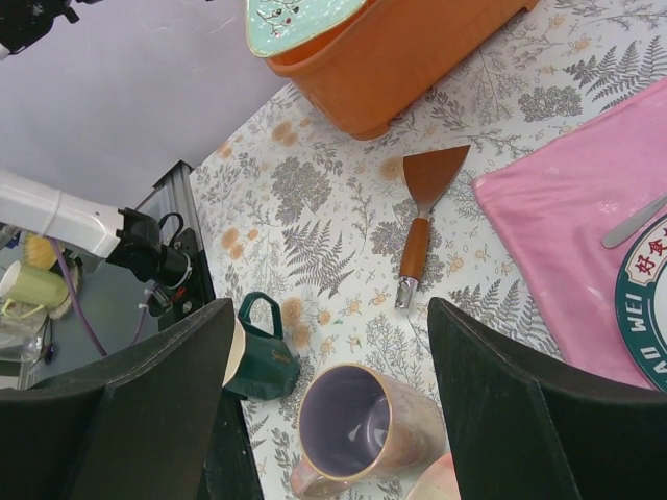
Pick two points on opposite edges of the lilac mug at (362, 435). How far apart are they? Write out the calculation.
Physical size ≈ 8.4 cm
Endpoints: (344, 364), (373, 477)
Apparent size = √((373 - 344)² + (477 - 364)²) = 117 px
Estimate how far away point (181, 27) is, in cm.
72.0
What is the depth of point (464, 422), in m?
0.109
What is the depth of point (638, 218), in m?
0.361
